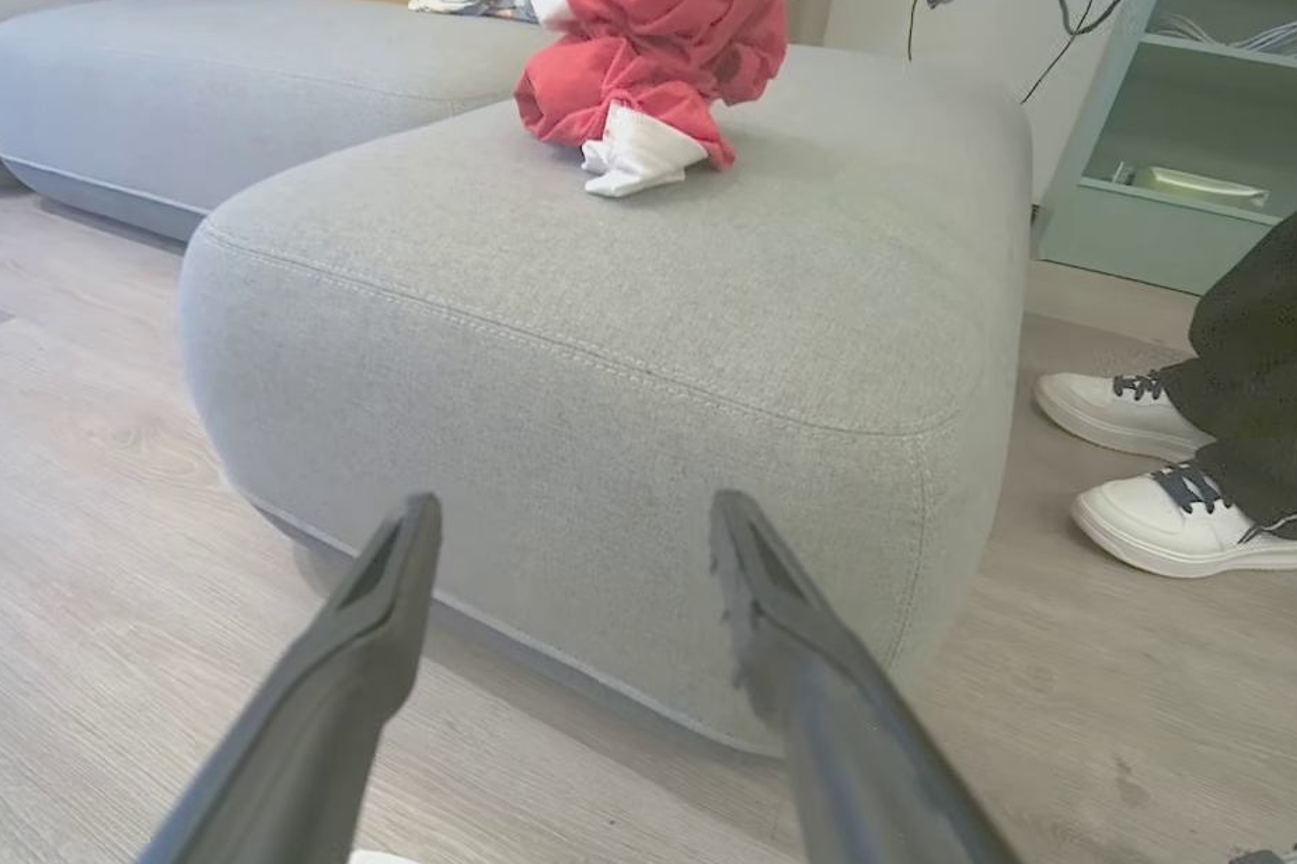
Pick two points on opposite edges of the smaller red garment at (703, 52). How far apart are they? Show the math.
True size ≈ 14.7 cm
Opposite edges: (569, 33), (780, 64)
Size in the image = √((780 − 569)² + (64 − 33)²) = 213 px
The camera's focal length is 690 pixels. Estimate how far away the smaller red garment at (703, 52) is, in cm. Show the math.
Distance = focal length × true size / size in the image = 690 × 14.7 / 213 = 47.6 cm
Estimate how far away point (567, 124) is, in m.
0.479
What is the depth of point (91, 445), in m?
0.789
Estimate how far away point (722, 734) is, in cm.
41.5
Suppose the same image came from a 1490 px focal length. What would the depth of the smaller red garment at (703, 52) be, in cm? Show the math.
Distance = focal length × true size / size in the image = 1490 × 14.7 / 213 = 102.8 cm
